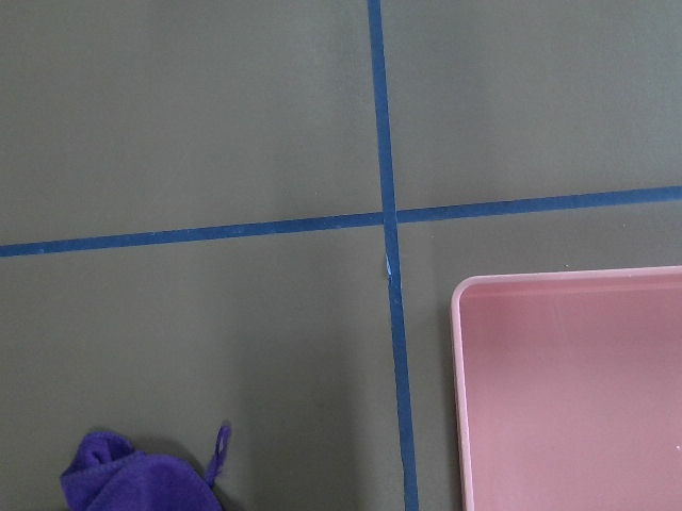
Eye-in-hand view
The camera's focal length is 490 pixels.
Query: I'd like the distance from the camera to the point at [296, 167].
[A] 15.5 in
[B] 10.9 in
[C] 7.7 in
Result: [A]
Query: Can you tell how far the point at [564, 434] is from the camera?
[A] 19.6 in
[B] 13.8 in
[C] 27.7 in
Result: [B]
Query: quick q: the point at [504, 70] under 20 in from the cam?
[A] No
[B] Yes
Result: [B]
Query: Could you estimate how far the point at [454, 30] is from the camera?
[A] 23.2 in
[B] 15.3 in
[C] 10.1 in
[D] 6.7 in
Result: [B]
Query: distance the point at [454, 30] and the point at [296, 167]
[A] 6.5 in
[B] 3.2 in
[C] 1.6 in
Result: [A]
